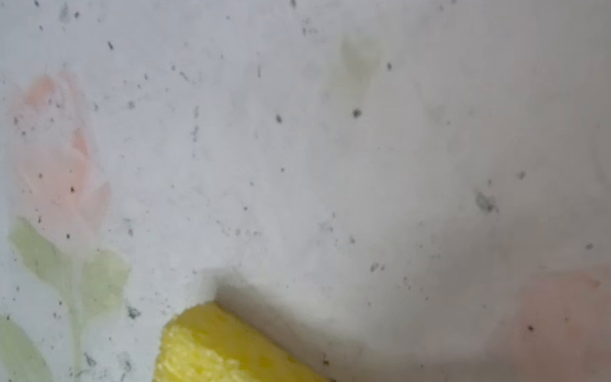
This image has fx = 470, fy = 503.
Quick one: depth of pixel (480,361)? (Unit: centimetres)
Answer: 9.3 centimetres
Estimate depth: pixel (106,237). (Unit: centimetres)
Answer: 15.6 centimetres
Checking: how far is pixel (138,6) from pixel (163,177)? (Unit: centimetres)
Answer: 3.9 centimetres
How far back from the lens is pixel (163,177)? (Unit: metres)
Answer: 0.140 metres
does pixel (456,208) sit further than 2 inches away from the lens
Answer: yes
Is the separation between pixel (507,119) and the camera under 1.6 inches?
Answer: no
